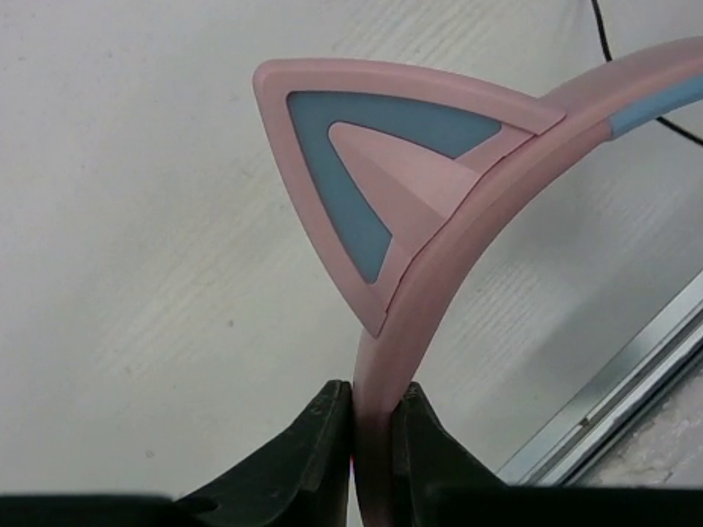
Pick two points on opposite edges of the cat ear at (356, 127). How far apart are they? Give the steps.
Physical size ≈ 4.1 cm
Edge pixels: (278, 61), (454, 211)
Size in pixels = sqrt((454 - 278)^2 + (211 - 61)^2) = 231 px
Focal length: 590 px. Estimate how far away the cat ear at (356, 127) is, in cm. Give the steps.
Depth = focal length * physical size / size in pixels = 590 * 4.1 / 231 = 10.5 cm
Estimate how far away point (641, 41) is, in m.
0.299
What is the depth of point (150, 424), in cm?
31.7
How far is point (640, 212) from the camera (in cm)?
31.2
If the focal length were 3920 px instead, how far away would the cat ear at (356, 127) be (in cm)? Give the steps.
Depth = focal length * physical size / size in pixels = 3920 * 4.1 / 231 = 69.6 cm
